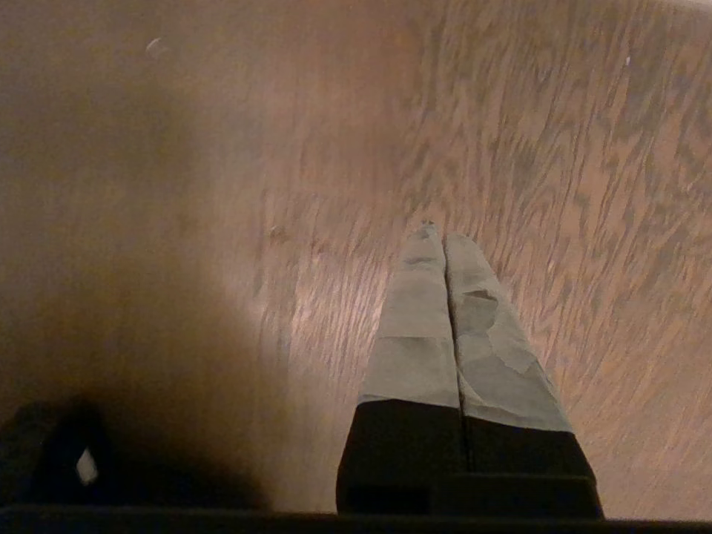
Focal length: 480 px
How far from the camera would you say pixel (698,207) is?
0.46 metres.
Depth to pixel (72,119), please.
0.45 metres.
When you look at this photo, can you tell me which of the two, pixel (594,349) or pixel (449,174), is positioned farther away from the camera that took it?
Pixel (594,349).
Estimate how far pixel (449,174) lies from pixel (4,193) in the physical scene.
0.43 metres.
Can you tell how far pixel (256,144) is from the camera?
0.46 metres.
Pixel (259,122) — depth?
0.45 metres.
Please tell me the depth of pixel (4,193) as seen from the camera.
0.49 metres.
